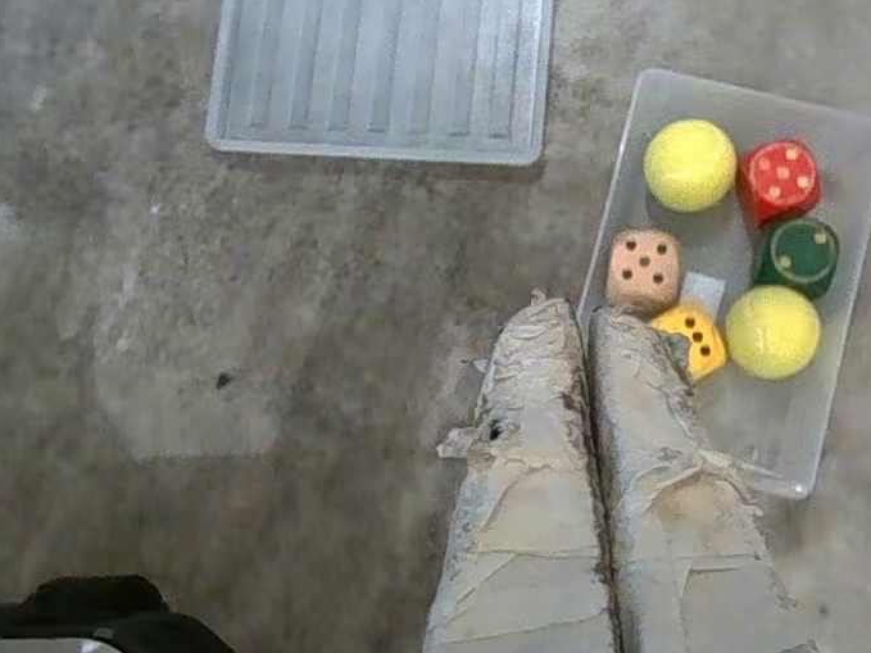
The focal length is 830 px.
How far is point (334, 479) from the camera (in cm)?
64.5
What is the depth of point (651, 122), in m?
0.619
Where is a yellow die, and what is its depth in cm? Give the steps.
Position in the image: (688, 321)
Opposite edges: (672, 308), (717, 368)
Size in pixels = √((717 - 672)² + (368 - 308)²) = 75 px
Physical size ≈ 5.3 cm
Distance = focal length × physical size / size in pixels = 830 × 5.3 / 75 = 58.7 cm
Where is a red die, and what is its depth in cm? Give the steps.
Position in the image: (779, 182)
Opposite edges: (738, 191), (816, 171)
Size in pixels = √((816 - 738)² + (191 - 171)²) = 81 px
Physical size ≈ 5.6 cm
Distance = focal length × physical size / size in pixels = 830 × 5.6 / 81 = 57.4 cm
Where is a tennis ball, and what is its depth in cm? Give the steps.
Position in the image: (688, 154)
Opposite edges: (690, 119), (690, 212)
Size in pixels = 212 - 119 = 93 px
Physical size ≈ 6.5 cm
Distance = focal length × physical size / size in pixels = 830 × 6.5 / 93 = 58.0 cm
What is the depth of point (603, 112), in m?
0.661
